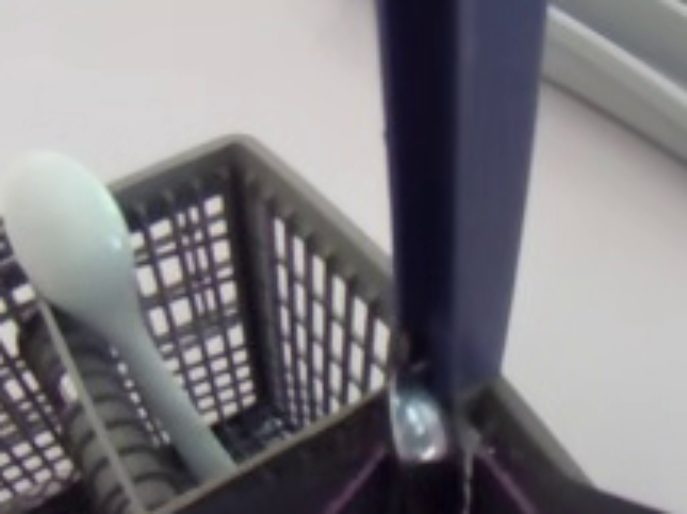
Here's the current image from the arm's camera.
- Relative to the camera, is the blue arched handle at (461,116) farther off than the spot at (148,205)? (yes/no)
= No.
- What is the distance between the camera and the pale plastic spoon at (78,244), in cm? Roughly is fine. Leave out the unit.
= 14
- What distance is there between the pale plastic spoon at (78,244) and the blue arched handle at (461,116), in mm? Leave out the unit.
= 89
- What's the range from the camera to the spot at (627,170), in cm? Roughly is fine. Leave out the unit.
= 34
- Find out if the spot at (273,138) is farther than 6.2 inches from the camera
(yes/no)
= Yes.
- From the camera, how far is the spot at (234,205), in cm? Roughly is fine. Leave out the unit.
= 17
